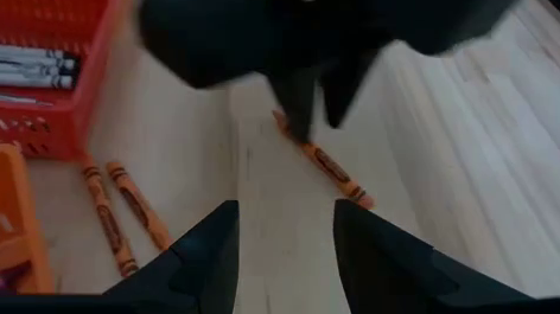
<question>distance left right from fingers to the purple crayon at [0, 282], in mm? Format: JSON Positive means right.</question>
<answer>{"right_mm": -122}</answer>
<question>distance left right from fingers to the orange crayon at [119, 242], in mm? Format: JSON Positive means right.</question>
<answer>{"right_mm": -76}</answer>
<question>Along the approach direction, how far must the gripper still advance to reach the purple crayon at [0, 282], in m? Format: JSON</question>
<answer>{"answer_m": 0.045}</answer>
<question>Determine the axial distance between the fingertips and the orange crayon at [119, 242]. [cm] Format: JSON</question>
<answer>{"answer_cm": 7.0}</answer>
